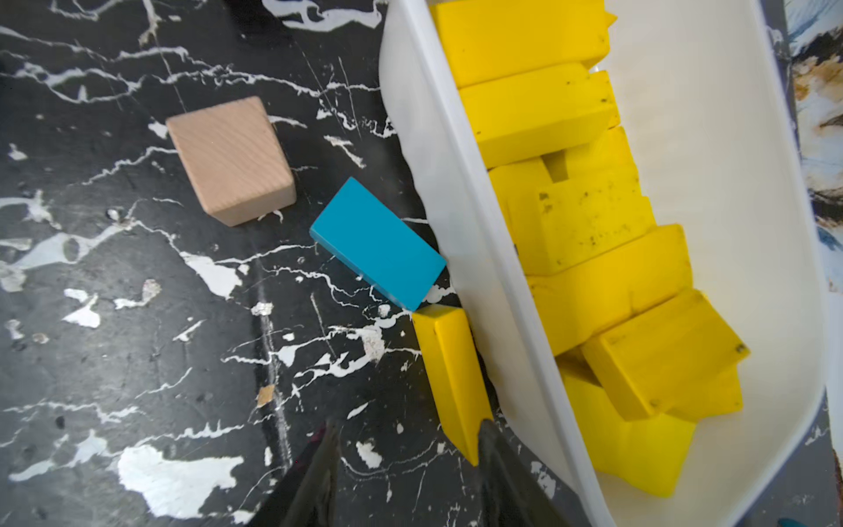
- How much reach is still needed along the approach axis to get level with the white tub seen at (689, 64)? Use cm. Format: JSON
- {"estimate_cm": 10.9}
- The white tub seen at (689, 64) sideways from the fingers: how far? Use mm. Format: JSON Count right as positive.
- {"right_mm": 135}
